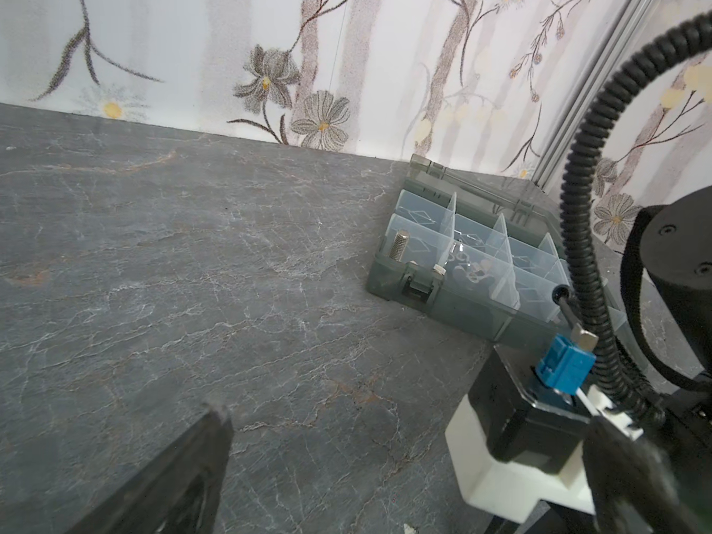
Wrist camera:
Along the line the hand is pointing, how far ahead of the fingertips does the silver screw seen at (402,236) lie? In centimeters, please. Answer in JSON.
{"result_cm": 26.1}

